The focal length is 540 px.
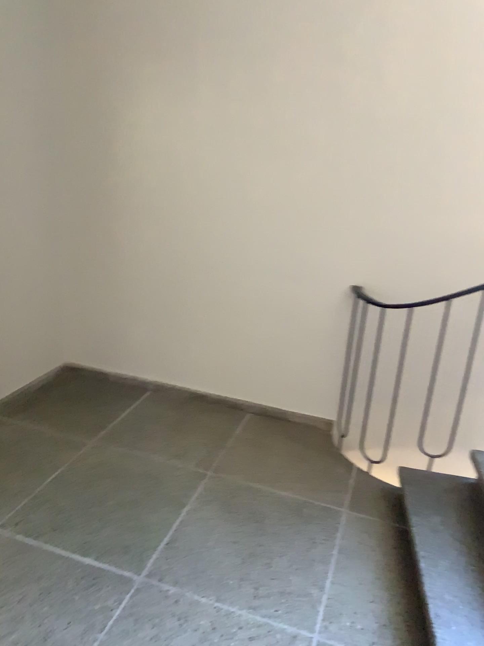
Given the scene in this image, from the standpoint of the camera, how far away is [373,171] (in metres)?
2.72

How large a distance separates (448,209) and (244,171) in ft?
3.54

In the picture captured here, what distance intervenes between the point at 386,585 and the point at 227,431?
1.26 metres

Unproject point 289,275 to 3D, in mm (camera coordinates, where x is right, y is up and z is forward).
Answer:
(276, 230, 3018)

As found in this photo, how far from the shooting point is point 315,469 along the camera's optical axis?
9.16 feet

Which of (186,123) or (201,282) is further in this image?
(201,282)

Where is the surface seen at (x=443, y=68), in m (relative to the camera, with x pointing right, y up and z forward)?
(0.95, 1.15, 2.50)

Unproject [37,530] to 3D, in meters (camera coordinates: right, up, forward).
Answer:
(-0.84, -0.88, 2.21)

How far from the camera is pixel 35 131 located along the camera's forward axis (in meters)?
3.01

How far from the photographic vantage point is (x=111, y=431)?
2973 mm

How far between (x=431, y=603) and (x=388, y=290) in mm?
1519

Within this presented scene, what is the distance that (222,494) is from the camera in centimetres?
253

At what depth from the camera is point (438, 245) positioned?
272 centimetres

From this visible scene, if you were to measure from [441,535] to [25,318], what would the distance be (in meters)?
2.49

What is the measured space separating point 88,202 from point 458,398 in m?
2.40

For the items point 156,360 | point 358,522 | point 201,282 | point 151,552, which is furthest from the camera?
point 156,360

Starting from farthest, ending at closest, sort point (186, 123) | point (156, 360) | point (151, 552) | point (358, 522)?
point (156, 360), point (186, 123), point (358, 522), point (151, 552)

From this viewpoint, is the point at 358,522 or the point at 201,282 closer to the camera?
the point at 358,522

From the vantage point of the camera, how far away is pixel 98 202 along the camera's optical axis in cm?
326

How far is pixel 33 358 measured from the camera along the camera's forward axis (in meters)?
3.33

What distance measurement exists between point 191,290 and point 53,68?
148cm

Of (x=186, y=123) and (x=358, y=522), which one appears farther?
(x=186, y=123)

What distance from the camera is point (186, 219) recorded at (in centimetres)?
311
